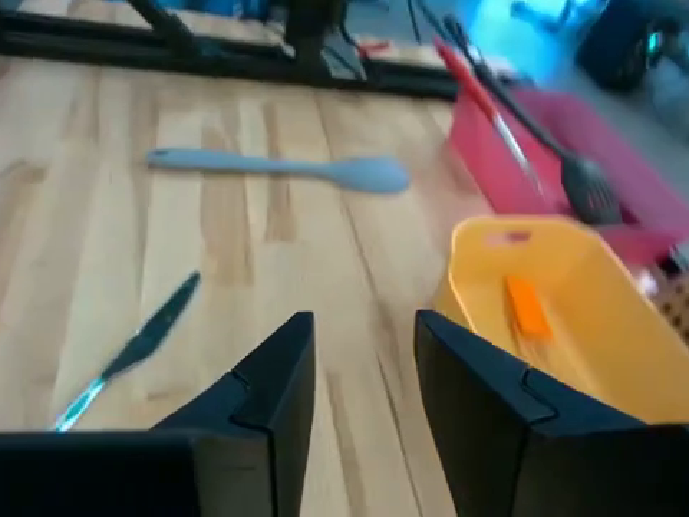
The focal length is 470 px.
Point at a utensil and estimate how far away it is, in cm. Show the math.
Position in the image: (375, 174)
Edges: (153, 165), (407, 176)
Apparent span = √((407 − 153)² + (176 − 165)²) = 254 px
Physical span ≈ 26.5 cm
Depth = focal length × physical span ÷ apparent span = 470 × 26.5 ÷ 254 = 49.0 cm
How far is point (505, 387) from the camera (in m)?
0.07
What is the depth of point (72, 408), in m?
0.28
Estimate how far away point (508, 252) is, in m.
0.41
